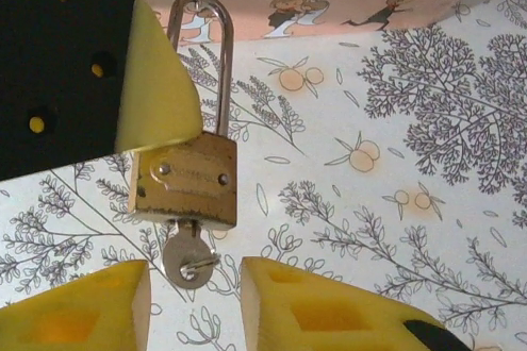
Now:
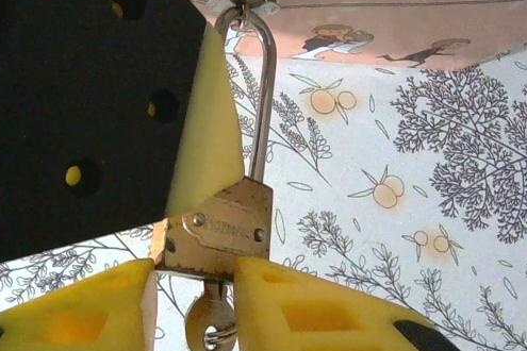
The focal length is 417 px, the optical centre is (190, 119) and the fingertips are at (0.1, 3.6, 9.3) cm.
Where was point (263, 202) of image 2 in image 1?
[226, 152]
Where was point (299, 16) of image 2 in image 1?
out of view
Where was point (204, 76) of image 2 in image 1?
[139, 38]
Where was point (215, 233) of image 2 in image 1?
[181, 179]
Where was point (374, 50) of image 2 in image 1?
[335, 17]
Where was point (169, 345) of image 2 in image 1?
[167, 318]
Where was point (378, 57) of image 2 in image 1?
[343, 24]
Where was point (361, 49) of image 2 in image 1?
[323, 18]
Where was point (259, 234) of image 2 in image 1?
[223, 178]
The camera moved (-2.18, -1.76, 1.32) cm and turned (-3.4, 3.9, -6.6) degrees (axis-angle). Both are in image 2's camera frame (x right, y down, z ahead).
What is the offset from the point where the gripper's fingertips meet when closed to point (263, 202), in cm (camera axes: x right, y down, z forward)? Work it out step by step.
In image 1: (226, 152)
Lens distortion: small
Corrected for the turn = (226, 152) rotated by (3.4, -3.9, 6.6) degrees = (195, 129)
Shift in y = 129 − 202 = -73 px
Pixels from centre = 129 − 119 = 10 px
Depth = (focal length × move down − pixels from centre × move ahead) / shift = (417 × (-1.76) − 10 × 1.32) / (-73) = (-733.92 − 13.2) / (-73) = -747.12 / (-73) = 10.2 cm
Right of the camera = (x − centre x) × depth / focal length = (263 − 190) × 10.2 / 417 = 1.8 cm
Down from the camera = (y − centre y) × depth / focal length = (202 − 119) × 10.2 / 417 = 2.0 cm
From the fingertips = (right, down, depth) − fingertips = (1.8, 2.0, 10.2) − (0.1, 3.6, 9.3) = (1.7, -1.6, 0.9) cm
Is that point where the fingertips would close? maybe
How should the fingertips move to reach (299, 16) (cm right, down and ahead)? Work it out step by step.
In image 1: out of view, so can't triangulate
Depth ≈ 14.7 cm
Right of the camera = (x − centre x) × depth / focal length = (299 − 190) × 14.7 / 417 = 3.8 cm
Down from the camera = (y − centre y) × depth / focal length = (16 − 119) × 14.7 / 417 = -3.6 cm
From the fingertips = (right, down, depth) − fingertips = (3.8, -3.6, 14.7) − (0.1, 3.6, 9.3) = (3.7, -7.2, 5.4) cm
Is that point where the fingertips would close? no
